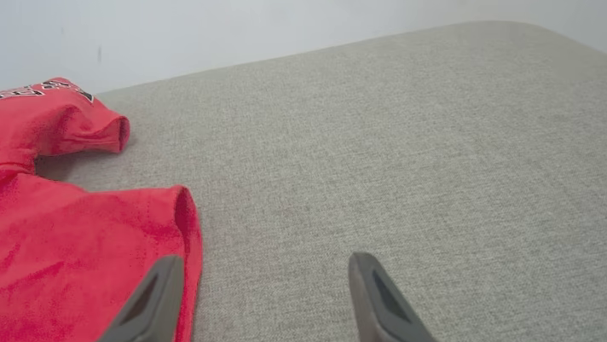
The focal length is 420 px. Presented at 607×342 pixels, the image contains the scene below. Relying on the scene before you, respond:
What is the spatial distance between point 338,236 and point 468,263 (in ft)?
0.19

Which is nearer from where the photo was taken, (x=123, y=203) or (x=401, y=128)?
(x=123, y=203)

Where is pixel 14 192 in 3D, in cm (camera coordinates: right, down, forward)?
(-14.6, 1.0, 20.3)

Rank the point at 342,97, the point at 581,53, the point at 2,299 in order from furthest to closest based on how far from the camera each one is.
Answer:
the point at 581,53
the point at 342,97
the point at 2,299

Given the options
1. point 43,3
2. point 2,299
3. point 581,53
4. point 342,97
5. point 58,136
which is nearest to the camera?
point 2,299

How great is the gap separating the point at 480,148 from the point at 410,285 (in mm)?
110

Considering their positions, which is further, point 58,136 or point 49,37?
point 49,37

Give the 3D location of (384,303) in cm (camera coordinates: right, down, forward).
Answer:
(1.9, 3.0, 9.3)

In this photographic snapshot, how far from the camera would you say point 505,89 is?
1.003 feet

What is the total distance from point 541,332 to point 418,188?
0.09m

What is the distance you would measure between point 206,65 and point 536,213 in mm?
506

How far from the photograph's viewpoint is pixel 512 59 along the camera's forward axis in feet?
1.18

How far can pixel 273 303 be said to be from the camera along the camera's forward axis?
0.536 feet

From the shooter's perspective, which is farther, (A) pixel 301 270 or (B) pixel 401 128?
(B) pixel 401 128

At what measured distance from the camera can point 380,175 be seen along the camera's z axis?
0.23 m

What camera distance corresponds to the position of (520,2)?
645mm

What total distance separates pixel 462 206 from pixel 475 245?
2.5cm

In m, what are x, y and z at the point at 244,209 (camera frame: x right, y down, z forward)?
(-0.030, 0.019, 0.213)

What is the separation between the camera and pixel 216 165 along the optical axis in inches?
9.84

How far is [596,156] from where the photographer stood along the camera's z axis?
231 mm

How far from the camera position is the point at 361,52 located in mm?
409

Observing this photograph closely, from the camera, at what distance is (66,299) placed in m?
0.16
